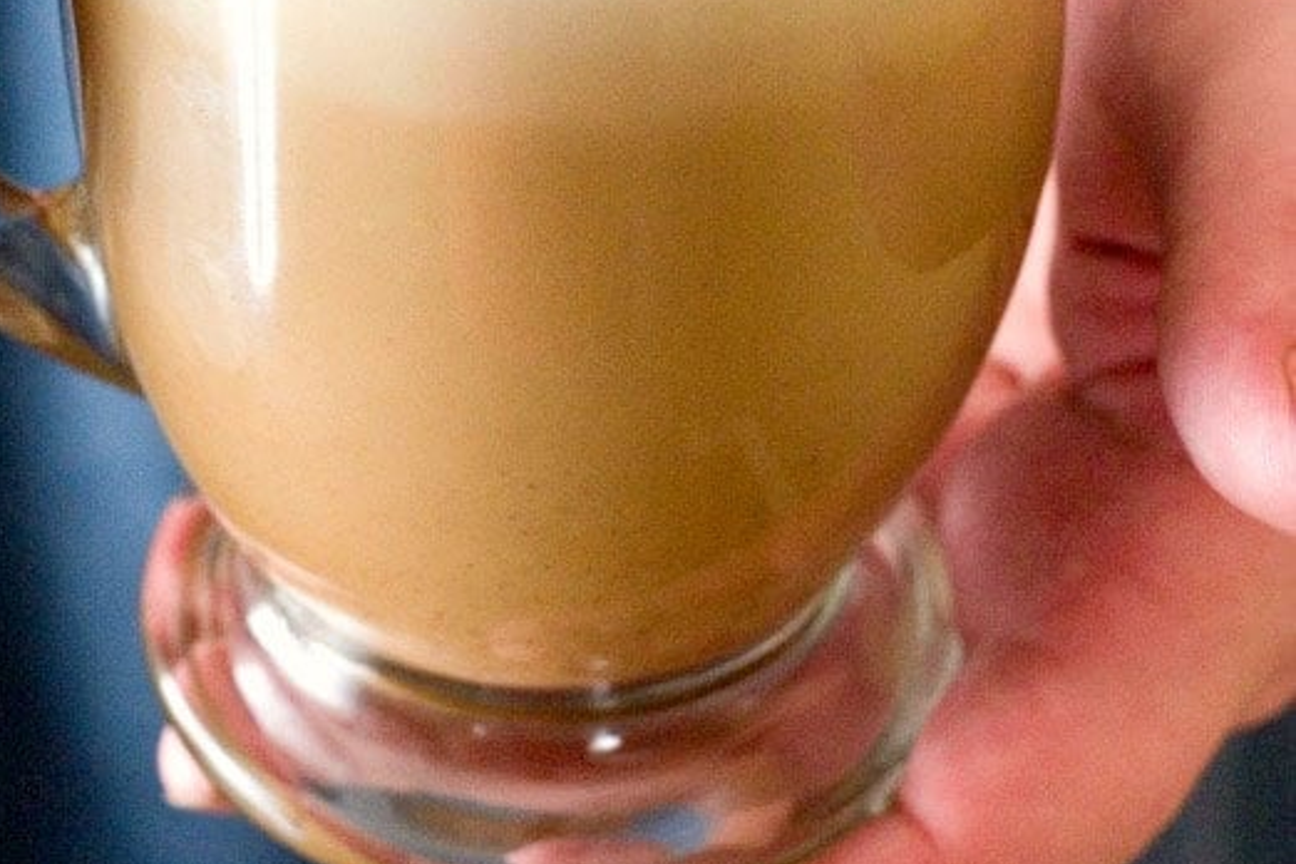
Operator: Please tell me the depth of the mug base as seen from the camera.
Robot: 13.2 in
